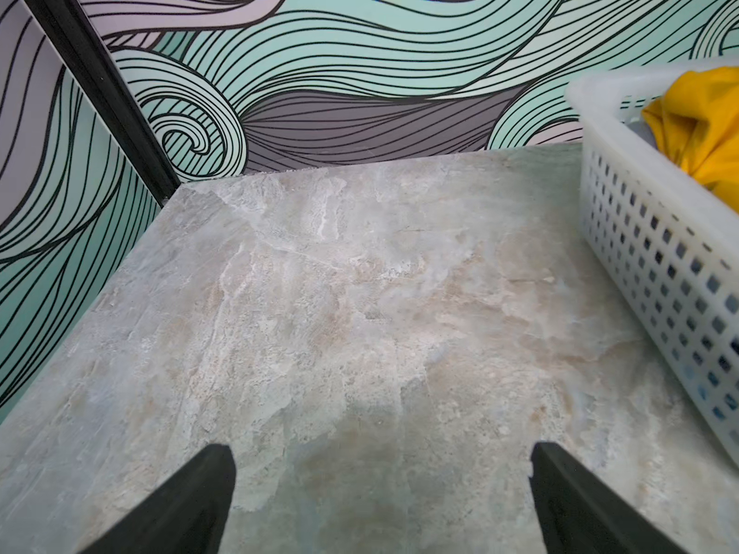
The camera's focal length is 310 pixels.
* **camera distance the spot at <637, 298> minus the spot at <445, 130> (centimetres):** -21.6
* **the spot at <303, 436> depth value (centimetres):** 17.8
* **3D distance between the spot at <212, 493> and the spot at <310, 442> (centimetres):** 9.6
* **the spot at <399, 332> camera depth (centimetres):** 21.5
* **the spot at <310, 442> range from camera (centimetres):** 17.5
